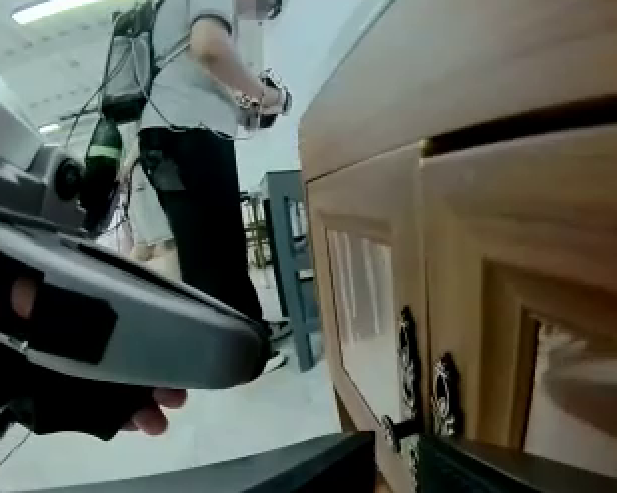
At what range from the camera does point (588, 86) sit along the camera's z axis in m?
0.045

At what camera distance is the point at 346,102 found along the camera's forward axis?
0.659ft

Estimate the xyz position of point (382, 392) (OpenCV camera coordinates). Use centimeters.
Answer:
(5.6, 11.8, 22.1)

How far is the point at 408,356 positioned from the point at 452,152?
0.103m

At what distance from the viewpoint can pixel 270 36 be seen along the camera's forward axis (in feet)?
9.784

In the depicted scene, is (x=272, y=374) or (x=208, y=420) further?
(x=272, y=374)

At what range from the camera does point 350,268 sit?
0.840 feet

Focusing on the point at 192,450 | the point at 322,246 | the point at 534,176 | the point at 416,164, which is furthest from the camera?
the point at 192,450

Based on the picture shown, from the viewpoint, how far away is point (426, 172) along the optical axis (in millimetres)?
116

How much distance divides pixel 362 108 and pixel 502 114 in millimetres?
114

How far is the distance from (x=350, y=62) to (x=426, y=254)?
14.2 cm

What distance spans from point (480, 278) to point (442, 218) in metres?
0.030

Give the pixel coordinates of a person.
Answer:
[204,128]

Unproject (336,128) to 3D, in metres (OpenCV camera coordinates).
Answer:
(0.018, -0.090, 0.227)

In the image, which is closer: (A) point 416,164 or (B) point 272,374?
(A) point 416,164

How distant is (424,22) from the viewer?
0.329ft

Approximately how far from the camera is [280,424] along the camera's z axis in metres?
0.883

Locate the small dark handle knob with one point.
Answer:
(392, 434)

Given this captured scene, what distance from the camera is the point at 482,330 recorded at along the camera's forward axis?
0.091m
